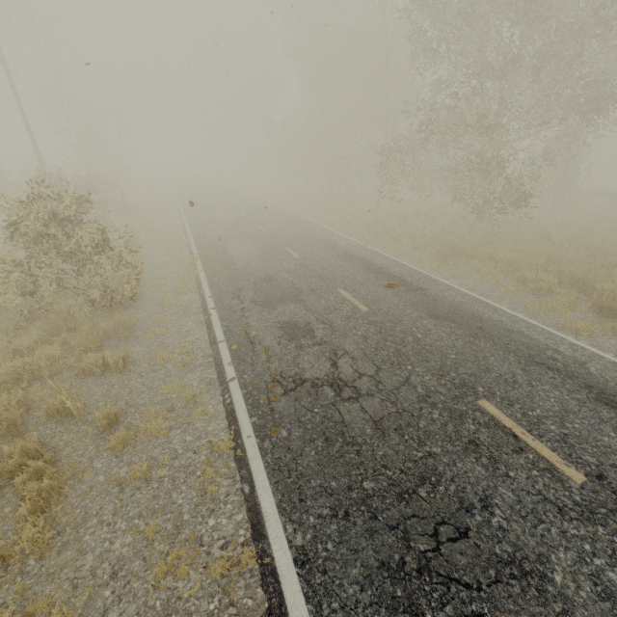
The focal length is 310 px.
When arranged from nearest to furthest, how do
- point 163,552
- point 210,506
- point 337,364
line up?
point 163,552, point 210,506, point 337,364

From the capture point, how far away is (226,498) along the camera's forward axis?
12.7ft

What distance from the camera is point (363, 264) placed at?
11312mm

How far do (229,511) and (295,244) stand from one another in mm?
11323

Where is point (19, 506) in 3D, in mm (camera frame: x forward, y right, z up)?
(3824, -3579, -2456)

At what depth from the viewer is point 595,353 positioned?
6.41 m

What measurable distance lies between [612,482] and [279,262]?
982 cm

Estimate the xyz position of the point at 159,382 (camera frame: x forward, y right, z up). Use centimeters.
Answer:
(589, -285, -141)

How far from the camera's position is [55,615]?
2.79 meters

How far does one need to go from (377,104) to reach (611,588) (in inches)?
1090

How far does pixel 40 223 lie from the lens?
7570 millimetres

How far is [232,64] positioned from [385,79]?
3123cm

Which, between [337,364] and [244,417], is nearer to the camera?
[244,417]

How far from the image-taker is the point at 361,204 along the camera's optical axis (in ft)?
80.0

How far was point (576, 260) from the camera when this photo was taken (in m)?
11.3

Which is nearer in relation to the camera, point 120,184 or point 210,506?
point 210,506

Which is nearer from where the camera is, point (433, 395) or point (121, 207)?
point (433, 395)

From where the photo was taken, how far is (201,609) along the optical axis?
9.68 feet

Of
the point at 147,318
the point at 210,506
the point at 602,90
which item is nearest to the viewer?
the point at 210,506

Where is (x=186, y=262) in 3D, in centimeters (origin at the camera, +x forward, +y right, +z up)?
(1226, -485, 182)

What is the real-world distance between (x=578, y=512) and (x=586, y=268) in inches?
426

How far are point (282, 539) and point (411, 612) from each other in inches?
53.0
